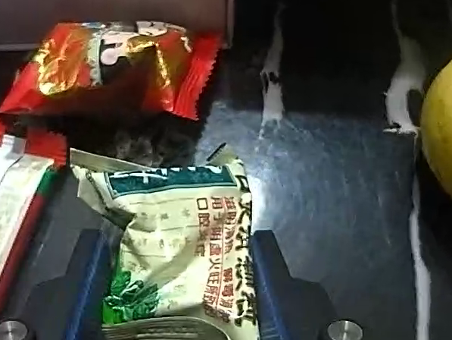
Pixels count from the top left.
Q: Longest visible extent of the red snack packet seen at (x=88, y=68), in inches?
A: Estimated 2.5 in.
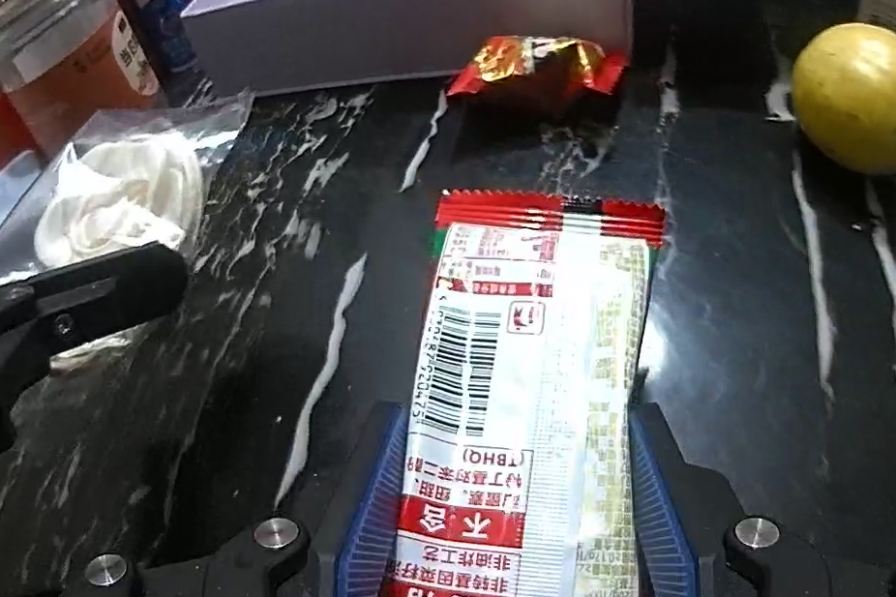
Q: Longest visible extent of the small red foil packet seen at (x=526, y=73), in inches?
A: Estimated 2.3 in.
